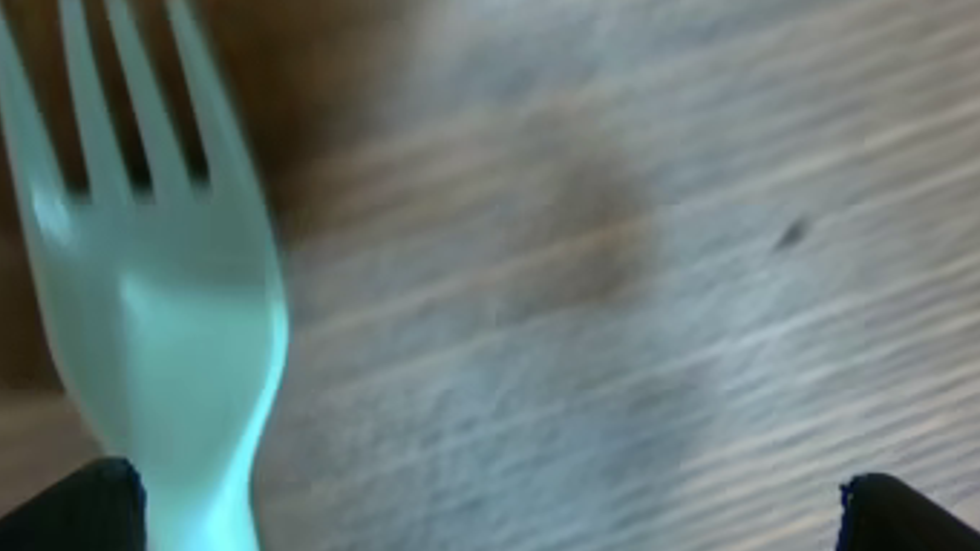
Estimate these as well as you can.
Query: What's the left-right and up-down distance between where the gripper is pointing and the pale green fork near (x=154, y=258)?
A. 1.4 inches left, 0.8 inches up
B. 1.4 inches right, 0.8 inches up
Result: A
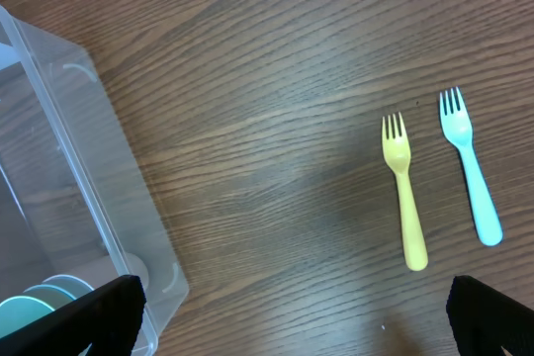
Query: What's the left-right and up-down distance between where the gripper is pointing and the pale blue fork near (x=453, y=110)?
A. 5.9 inches right, 0.1 inches up
B. 5.9 inches left, 0.1 inches up
Result: A
